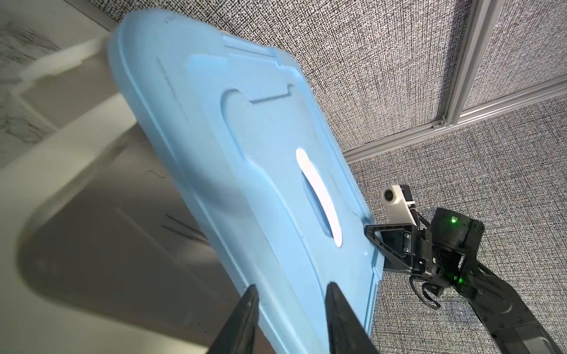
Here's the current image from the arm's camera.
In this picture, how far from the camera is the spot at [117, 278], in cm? 20.5
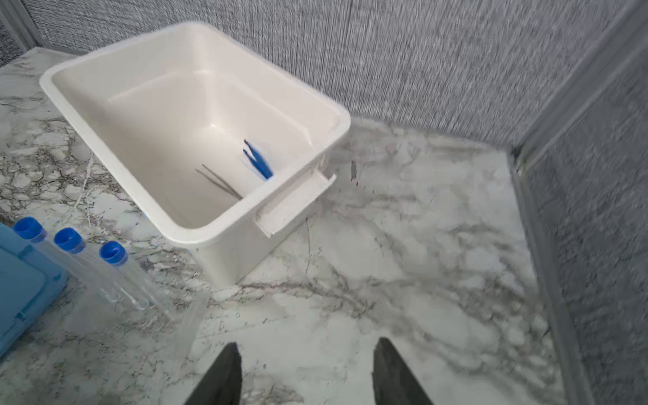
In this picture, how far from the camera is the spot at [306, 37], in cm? 56.3
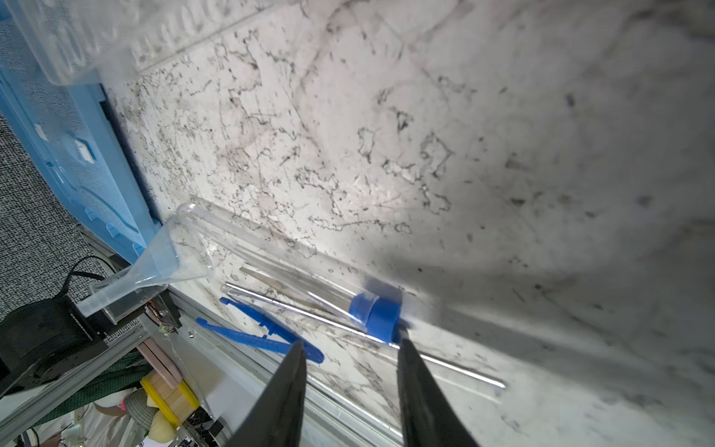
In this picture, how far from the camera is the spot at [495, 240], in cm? 7.5
